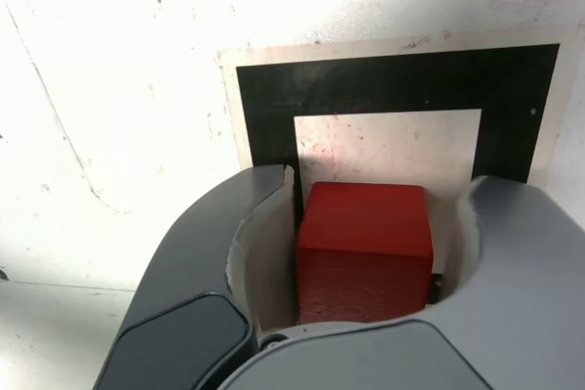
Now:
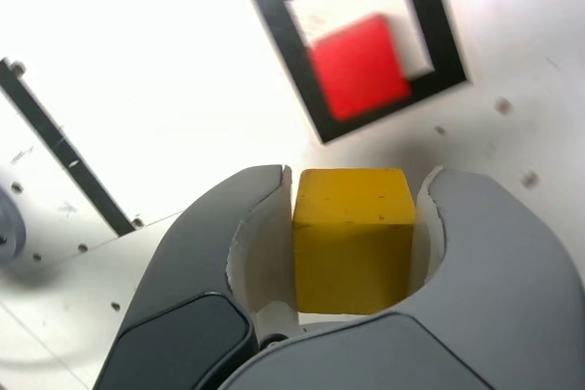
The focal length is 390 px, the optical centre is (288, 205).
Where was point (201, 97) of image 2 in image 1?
[123, 177]
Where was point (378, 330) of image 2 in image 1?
on the gripper
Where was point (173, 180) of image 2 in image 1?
[60, 251]
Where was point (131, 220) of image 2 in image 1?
out of view
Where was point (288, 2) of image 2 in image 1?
[294, 116]
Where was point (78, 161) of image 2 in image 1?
out of view
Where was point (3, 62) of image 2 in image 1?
out of view
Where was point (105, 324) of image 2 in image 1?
out of view
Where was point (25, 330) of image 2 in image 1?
out of view
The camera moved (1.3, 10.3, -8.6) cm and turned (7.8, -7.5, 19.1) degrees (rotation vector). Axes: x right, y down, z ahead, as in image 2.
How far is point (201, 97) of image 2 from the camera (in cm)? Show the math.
Same point in image 1: (123, 177)
Lens distortion: small
Corrected for the turn = (123, 177) rotated by (-7.8, 7.5, -19.1) degrees = (187, 275)
Shift in y = 275 - 97 = 178 px
Pixels from centre = 275 - 205 = 70 px
Depth = (focal length * move down - pixels from centre * move ahead) / shift = (390 * 10.3 - 70 * (-8.6)) / 178 = (4017 - (-602)) / 178 = 4619 / 178 = 25.9 cm
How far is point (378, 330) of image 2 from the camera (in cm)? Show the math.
Same point in image 1: it moves with the camera, so can't triangulate
Depth ~ 6.0 cm
